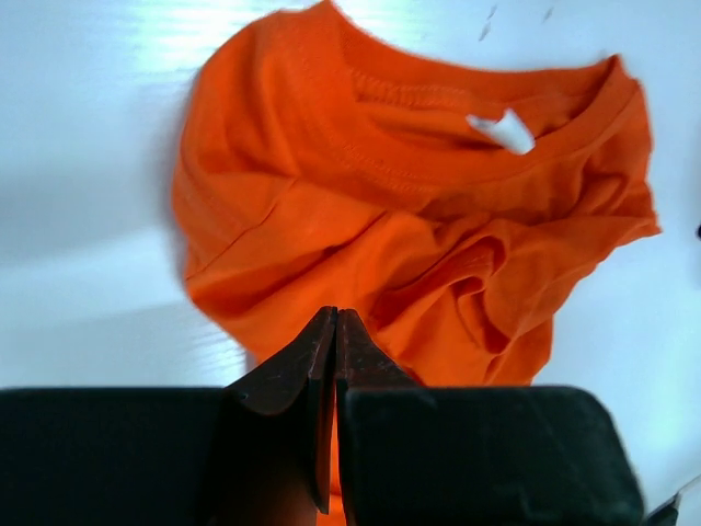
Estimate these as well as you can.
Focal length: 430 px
Prompt: how far away is the spot at pixel (154, 182) from the camera in this shot
Measure in meters. Format: JSON
Response: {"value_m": 0.172}

Prompt: For this image, determine the depth of the spot at pixel (402, 238). Measure in meters. Format: JSON
Response: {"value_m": 0.196}

Prompt: Does the spot at pixel (413, 175) sit beyond the 0.1 meters mark from the camera? Format: JSON
Response: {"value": true}

Prompt: How far is the spot at pixel (402, 238) to the spot at pixel (170, 156), in meters? Format: JSON
Response: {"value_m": 0.104}

Prompt: Estimate the real-world distance between the spot at pixel (413, 175) and the spot at pixel (112, 454). Measure in meters. Format: JSON
Response: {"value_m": 0.199}

Prompt: Depth of the spot at pixel (385, 213) from the viewer, in meters? Format: JSON
Response: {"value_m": 0.191}

